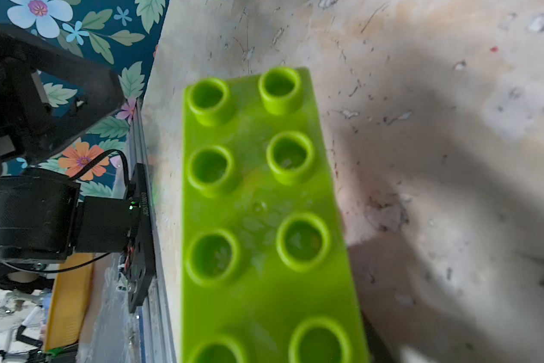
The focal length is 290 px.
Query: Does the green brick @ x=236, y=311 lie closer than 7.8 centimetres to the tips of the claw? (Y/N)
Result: Y.
